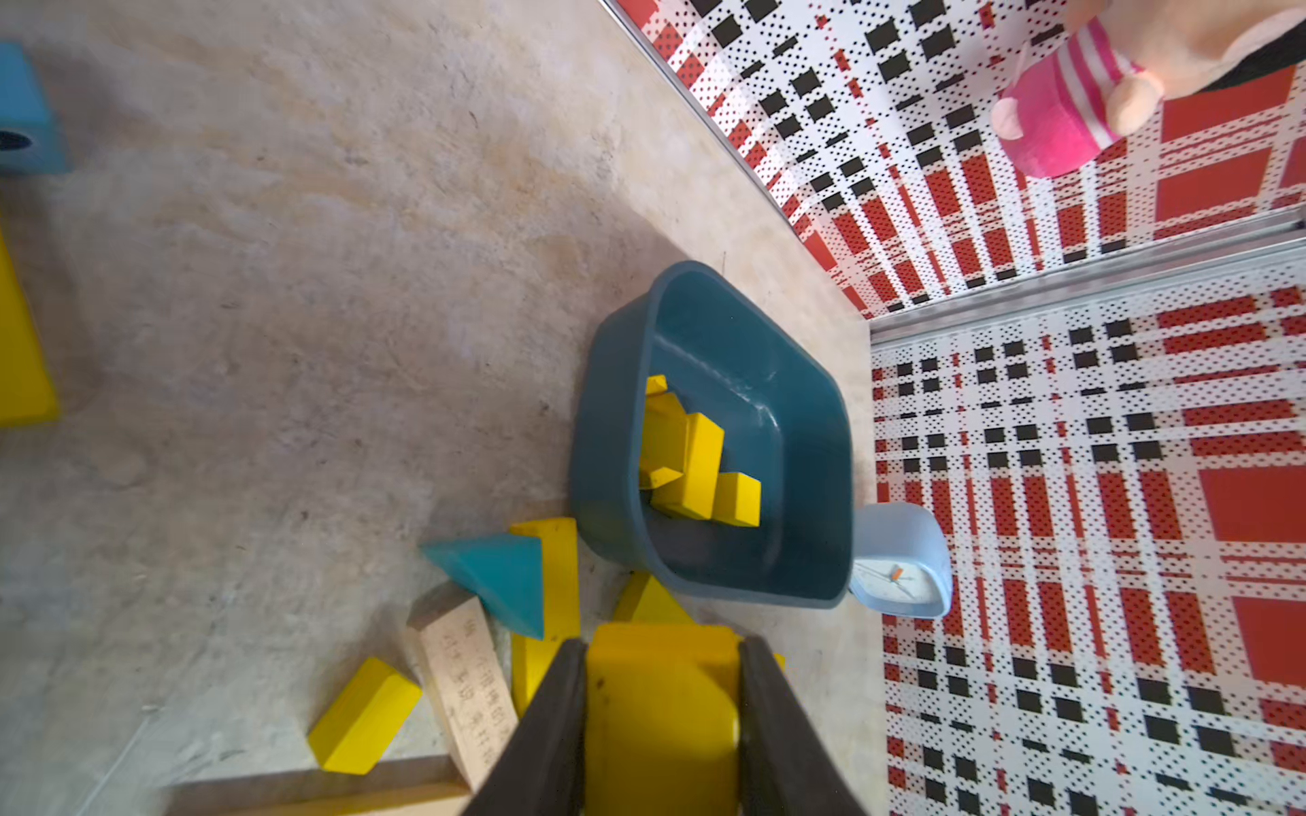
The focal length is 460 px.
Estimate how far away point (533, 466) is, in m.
0.236
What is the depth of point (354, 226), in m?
0.190
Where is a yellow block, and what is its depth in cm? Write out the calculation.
Pixel: (360, 723)
Edges: (335, 701), (390, 742)
Span in the image = sqrt((390 - 335)^2 + (742 - 701)^2) = 69 px
Physical span: about 2.4 cm
Distance from the camera = focal length * physical span / span in the image = 460 * 2.4 / 69 = 16.0 cm
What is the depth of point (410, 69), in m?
0.216
